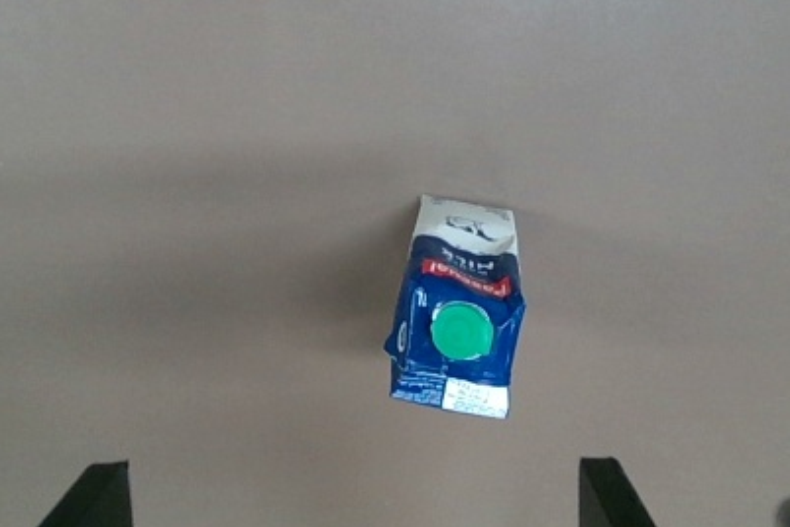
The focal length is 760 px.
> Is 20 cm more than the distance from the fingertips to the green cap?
No
